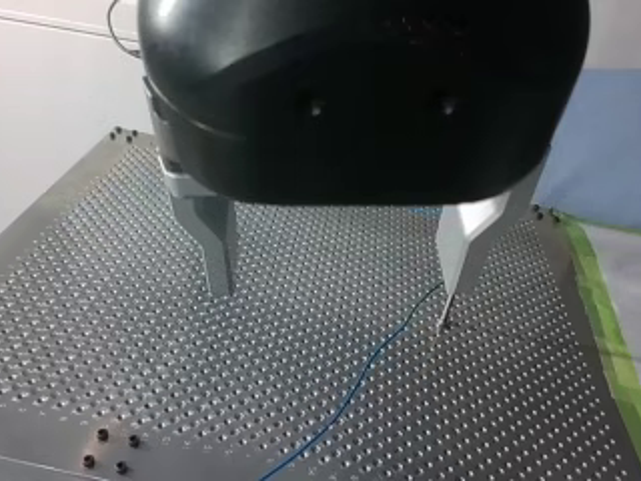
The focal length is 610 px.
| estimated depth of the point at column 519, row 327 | 801 mm |
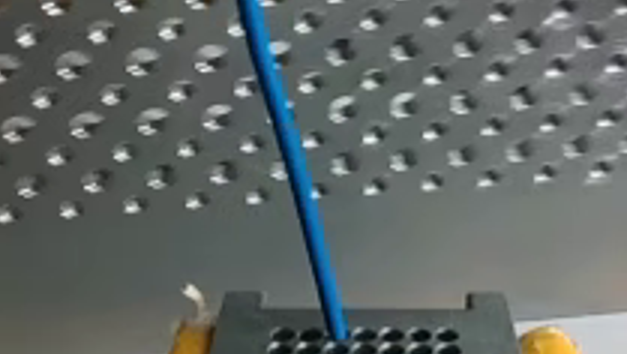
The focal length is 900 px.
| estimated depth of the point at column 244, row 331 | 123 mm |
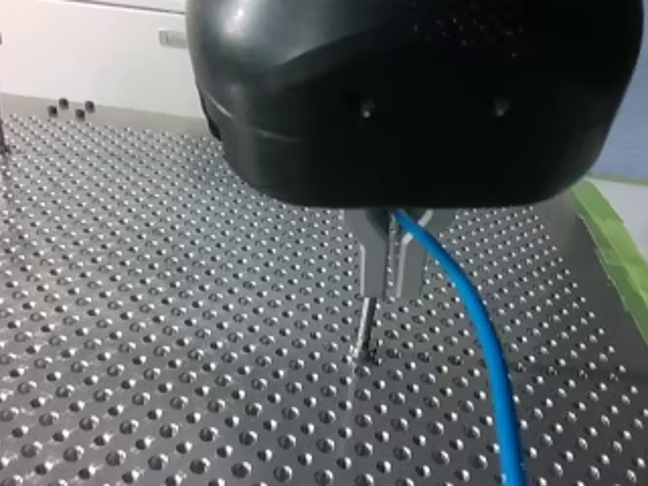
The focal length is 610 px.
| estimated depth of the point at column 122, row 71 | 1166 mm |
